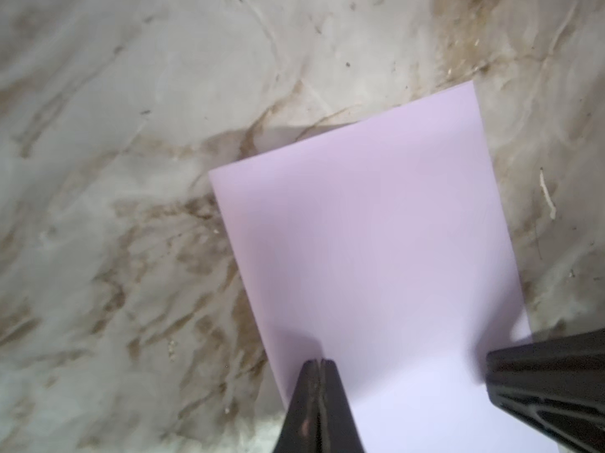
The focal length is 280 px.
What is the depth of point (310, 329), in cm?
9.8
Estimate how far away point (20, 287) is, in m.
0.085
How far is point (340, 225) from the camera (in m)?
0.096
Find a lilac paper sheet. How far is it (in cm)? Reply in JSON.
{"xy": [364, 218], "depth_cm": 9.7}
